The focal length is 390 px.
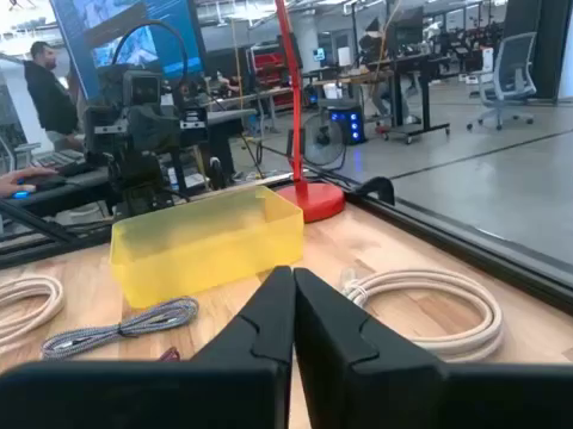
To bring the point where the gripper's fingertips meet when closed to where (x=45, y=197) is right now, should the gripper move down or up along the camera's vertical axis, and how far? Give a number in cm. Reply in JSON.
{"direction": "up", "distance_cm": 6.0}

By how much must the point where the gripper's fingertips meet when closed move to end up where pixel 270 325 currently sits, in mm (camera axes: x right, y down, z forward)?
(-4, 1, -39)

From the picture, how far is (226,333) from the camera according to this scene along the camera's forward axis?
0.219 ft

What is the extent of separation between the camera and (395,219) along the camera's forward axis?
59.3cm

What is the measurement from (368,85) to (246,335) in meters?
5.06

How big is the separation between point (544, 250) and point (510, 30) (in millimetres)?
3912

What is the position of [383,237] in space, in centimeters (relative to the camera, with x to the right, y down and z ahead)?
(13.5, 3.3, 55.6)

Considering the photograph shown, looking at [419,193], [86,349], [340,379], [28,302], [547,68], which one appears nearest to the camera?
[340,379]

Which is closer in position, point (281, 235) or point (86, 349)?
point (86, 349)

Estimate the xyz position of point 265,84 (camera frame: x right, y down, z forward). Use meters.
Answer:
(-0.229, -1.391, 4.138)

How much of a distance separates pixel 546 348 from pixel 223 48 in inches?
174.97

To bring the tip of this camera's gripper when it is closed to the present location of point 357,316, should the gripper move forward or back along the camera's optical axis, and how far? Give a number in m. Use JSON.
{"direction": "back", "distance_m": 0.034}

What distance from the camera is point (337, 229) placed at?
610 millimetres

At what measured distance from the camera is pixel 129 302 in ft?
1.52

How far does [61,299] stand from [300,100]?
542mm

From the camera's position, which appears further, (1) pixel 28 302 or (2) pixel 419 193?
(2) pixel 419 193

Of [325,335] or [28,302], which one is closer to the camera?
[325,335]

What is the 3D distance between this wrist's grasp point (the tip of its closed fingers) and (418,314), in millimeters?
318

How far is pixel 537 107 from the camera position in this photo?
17.482 ft

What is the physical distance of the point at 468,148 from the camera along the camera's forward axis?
4193mm

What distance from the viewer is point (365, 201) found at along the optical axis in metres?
0.67

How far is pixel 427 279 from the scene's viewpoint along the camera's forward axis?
0.43m

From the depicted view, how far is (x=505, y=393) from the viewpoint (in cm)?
3.8

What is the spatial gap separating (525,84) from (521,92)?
115 mm

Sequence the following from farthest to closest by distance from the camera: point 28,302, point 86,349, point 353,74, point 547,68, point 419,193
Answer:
point 547,68, point 353,74, point 419,193, point 28,302, point 86,349

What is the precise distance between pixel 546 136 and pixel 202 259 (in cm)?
470.3

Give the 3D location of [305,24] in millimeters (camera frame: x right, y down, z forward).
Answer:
(205, -2182, 4483)
